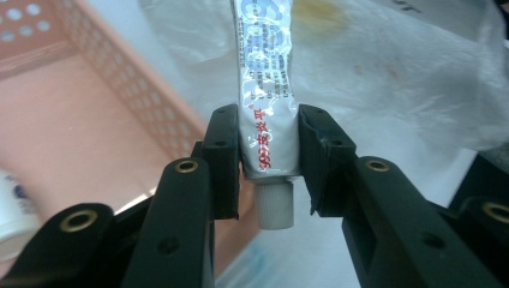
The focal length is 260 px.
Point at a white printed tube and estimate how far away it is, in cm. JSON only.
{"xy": [269, 107], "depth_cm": 8.7}
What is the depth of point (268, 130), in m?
0.085
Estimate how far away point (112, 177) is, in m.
0.201
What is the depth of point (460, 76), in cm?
32.7
